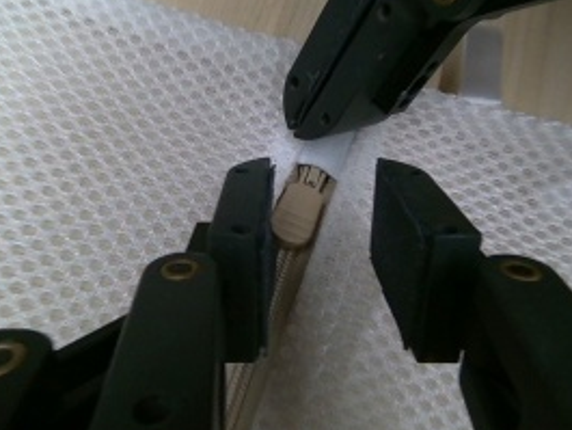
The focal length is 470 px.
Question: Need to know the nearer one: point 514,124 or point 227,284.
Answer: point 227,284

Question: checking depth order, point 305,266 or point 532,100 nearer the camera?
Answer: point 305,266

Question: Which one is deeper in the image, point 270,422 or point 473,351?
Answer: point 270,422

Question: Is it more than 0.076 metres from the camera to point 316,407?
Answer: Yes

